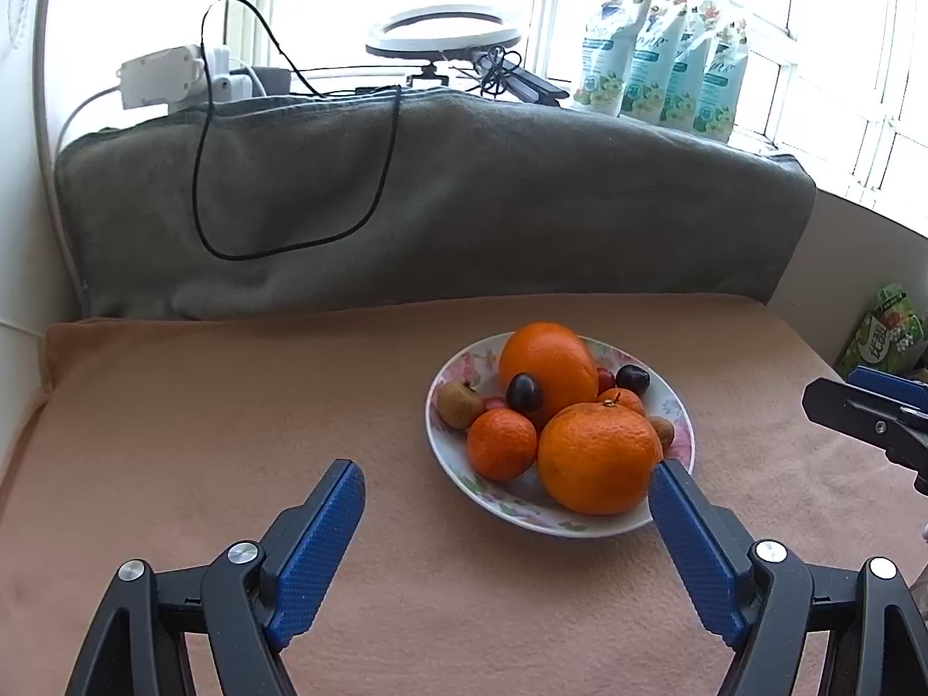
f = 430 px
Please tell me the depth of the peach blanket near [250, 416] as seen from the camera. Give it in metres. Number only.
0.269

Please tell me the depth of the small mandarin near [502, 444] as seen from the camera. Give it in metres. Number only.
0.228

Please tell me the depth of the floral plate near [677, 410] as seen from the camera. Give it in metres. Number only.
0.289

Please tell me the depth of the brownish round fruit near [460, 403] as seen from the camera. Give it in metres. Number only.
0.252

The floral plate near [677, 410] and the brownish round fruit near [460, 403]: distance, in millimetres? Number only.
155

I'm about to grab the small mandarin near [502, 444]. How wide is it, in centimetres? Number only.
4.0

